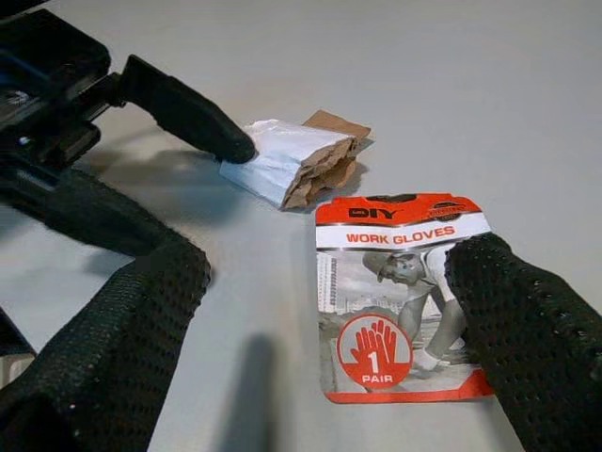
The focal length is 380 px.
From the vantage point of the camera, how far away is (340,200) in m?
0.161

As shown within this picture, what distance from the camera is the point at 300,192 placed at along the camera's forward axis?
0.173m

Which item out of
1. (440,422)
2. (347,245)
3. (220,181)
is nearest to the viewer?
(440,422)

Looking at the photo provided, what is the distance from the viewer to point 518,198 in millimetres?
165

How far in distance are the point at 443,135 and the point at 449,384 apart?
5.42 inches

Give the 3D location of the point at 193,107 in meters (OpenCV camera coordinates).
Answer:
(-0.050, -0.056, 0.179)

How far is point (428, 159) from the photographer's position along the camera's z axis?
7.59 inches

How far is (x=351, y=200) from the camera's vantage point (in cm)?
16.0

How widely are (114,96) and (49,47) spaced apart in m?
0.046

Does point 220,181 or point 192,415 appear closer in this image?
point 192,415

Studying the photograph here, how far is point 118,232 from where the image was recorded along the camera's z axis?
0.123 metres

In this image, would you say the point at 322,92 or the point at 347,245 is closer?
the point at 347,245

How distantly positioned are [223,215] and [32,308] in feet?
0.283

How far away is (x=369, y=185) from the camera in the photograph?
185 mm

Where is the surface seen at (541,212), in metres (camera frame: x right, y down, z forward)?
(0.101, -0.005, 0.157)

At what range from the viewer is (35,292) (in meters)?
0.159

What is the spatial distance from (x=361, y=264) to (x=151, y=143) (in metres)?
0.163
